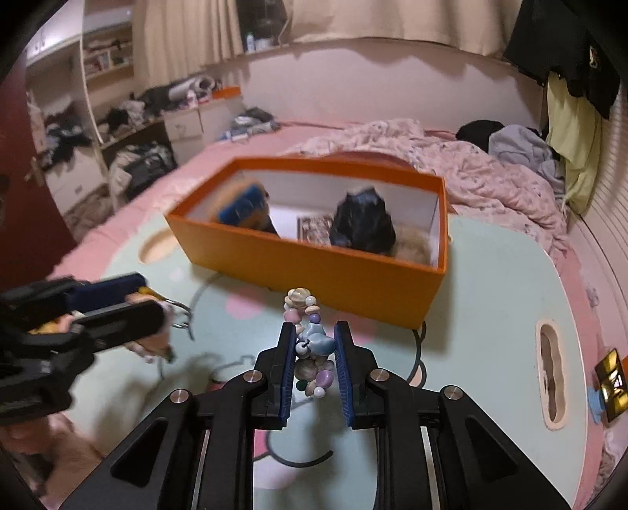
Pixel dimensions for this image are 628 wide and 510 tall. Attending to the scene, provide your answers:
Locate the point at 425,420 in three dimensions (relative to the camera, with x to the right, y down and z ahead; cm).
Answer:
(3.6, 5.0, 6.1)

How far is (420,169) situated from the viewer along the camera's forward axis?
1.923 feet

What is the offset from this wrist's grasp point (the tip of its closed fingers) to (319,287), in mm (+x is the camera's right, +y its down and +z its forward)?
(3, -22, 43)

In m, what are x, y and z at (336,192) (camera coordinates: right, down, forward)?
(0.024, -0.081, 0.252)

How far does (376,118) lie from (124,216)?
1347 millimetres

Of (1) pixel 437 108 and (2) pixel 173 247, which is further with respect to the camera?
(1) pixel 437 108

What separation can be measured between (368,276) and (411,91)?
1313 mm

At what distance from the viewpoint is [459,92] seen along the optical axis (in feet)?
2.678

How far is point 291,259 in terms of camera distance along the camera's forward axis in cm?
16.0

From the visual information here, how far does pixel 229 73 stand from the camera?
1.215 m

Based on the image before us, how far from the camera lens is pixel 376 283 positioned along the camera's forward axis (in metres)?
0.144

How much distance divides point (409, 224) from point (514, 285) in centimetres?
13.3

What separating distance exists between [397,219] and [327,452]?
221 mm

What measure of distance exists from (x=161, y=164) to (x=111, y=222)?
0.873m

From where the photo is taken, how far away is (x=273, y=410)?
6.5 centimetres

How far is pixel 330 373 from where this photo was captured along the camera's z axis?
11.7 centimetres

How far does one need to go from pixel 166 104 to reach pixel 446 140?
2006 millimetres

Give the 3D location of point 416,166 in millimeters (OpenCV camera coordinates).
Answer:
(294, -287, 604)

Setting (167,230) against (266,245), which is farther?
(167,230)

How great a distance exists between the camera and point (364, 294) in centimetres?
15.7

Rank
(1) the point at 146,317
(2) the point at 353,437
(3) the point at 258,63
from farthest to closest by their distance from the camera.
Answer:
(3) the point at 258,63 → (2) the point at 353,437 → (1) the point at 146,317

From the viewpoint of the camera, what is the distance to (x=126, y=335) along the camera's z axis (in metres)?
0.086

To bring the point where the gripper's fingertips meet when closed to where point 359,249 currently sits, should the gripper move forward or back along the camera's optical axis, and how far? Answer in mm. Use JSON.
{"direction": "forward", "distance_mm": 34}

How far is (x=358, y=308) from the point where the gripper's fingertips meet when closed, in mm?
56

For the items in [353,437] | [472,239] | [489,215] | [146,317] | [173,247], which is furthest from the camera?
[489,215]

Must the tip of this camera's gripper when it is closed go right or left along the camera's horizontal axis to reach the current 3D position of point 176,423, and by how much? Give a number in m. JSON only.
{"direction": "left", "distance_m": 0.041}
